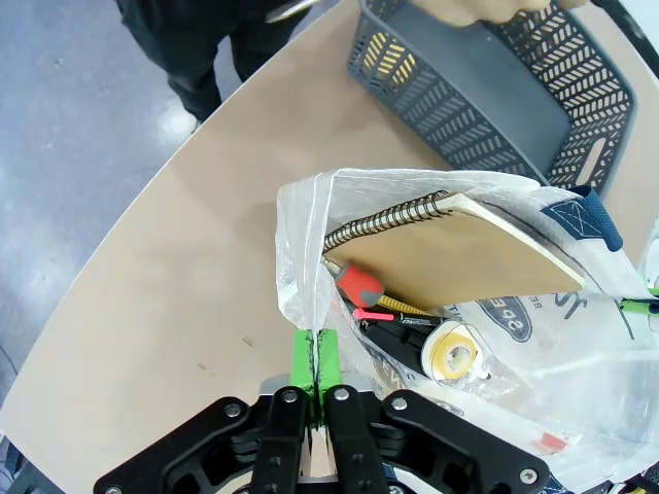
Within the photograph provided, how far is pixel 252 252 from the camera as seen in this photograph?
38.0 centimetres

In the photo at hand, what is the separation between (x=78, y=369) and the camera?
35.3 cm

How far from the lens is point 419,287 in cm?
29.9

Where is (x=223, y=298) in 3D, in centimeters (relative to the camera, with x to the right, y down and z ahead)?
(-10.9, 4.9, 37.7)

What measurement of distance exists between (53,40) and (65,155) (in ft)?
1.922

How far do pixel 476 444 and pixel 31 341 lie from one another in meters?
1.685

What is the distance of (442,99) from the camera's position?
0.308 metres

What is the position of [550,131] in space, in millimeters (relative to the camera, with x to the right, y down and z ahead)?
(299, -163, 425)

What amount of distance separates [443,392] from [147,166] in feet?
4.013

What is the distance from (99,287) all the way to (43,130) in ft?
4.255

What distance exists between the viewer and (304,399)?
0.335 feet

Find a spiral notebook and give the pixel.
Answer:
[463, 252]

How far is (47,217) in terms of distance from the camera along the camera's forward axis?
115.1 centimetres

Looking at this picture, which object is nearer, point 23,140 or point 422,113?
point 422,113

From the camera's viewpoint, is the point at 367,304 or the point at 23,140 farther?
the point at 23,140

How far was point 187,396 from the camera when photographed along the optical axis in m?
0.375

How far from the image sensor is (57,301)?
1.168 metres

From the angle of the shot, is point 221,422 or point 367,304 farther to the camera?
point 367,304
